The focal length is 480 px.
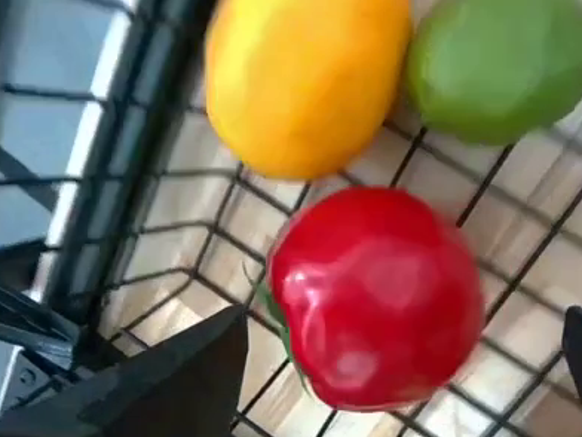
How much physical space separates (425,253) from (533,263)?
0.065m

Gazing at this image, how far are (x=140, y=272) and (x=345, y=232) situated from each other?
14.3 centimetres

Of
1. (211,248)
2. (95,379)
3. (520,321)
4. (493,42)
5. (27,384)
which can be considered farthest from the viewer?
(27,384)

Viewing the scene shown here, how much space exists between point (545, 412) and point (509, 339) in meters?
0.032

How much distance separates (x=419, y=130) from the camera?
0.554ft

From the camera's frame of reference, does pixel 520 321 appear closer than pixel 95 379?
No

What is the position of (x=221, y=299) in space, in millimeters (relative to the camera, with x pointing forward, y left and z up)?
(221, 30, -36)

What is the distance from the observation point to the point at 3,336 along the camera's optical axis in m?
0.231

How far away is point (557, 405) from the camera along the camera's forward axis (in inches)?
6.48

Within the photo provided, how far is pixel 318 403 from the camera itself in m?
0.213

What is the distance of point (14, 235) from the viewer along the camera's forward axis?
271 mm

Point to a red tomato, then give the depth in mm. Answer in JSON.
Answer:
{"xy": [376, 298], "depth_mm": 118}

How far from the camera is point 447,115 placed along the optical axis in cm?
12.6

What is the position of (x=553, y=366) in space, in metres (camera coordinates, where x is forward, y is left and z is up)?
(0.163, -0.097, -0.055)

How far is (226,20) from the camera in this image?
0.436 ft

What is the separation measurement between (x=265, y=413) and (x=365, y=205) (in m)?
0.140

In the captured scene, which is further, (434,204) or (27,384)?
(27,384)

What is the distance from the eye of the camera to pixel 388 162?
0.176 m
